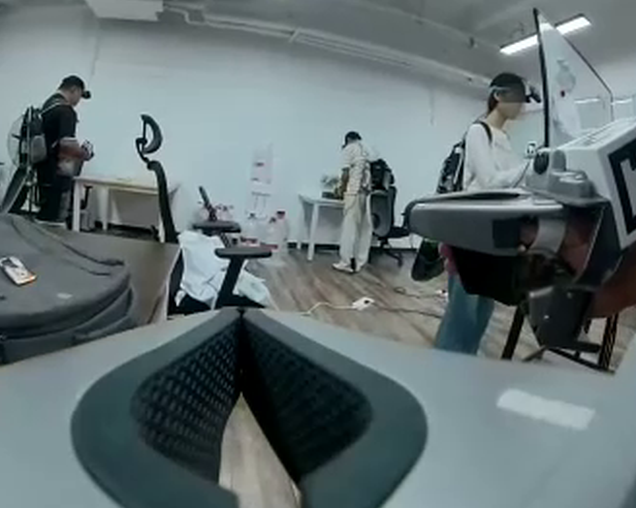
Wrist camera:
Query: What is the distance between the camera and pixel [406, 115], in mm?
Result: It's about 3960 mm away.
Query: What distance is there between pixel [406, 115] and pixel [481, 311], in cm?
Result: Just about 337.0 cm.
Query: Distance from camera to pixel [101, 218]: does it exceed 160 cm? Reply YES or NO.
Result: YES
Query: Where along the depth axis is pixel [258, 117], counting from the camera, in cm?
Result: 326.6 cm or so.
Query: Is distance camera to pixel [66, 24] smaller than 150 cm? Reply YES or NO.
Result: NO
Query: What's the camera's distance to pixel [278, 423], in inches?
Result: Close to 3.7 in.
